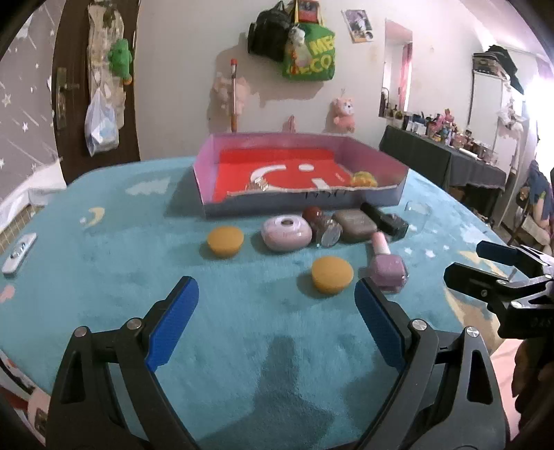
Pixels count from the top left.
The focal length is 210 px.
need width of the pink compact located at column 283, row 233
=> 5.0 cm.
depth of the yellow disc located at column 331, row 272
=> 17.4 cm.
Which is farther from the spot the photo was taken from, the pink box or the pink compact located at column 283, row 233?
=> The pink box.
